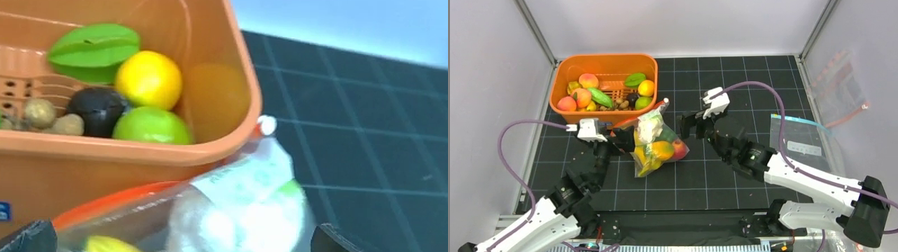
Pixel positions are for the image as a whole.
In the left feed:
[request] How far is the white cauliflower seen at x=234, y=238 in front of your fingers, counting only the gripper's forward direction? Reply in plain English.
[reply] Measured along the approach axis, the fingertips are short of the white cauliflower seen at x=234, y=238 by 0.055 m.
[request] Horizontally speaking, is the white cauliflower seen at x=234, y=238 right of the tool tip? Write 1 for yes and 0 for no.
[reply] 1
